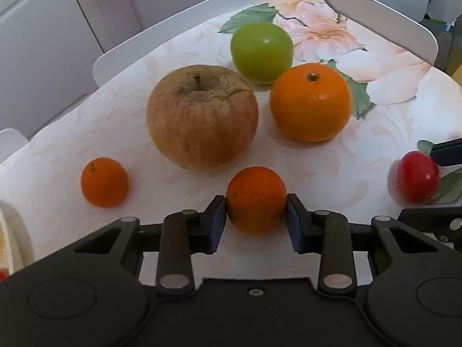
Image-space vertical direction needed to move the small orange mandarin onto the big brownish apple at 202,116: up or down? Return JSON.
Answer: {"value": "up"}
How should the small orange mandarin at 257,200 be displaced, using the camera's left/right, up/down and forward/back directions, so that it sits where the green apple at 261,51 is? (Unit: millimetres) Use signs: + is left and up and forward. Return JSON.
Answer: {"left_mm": -4, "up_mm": 97, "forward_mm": 63}
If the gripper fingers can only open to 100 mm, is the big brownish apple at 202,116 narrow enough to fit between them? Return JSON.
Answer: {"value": true}
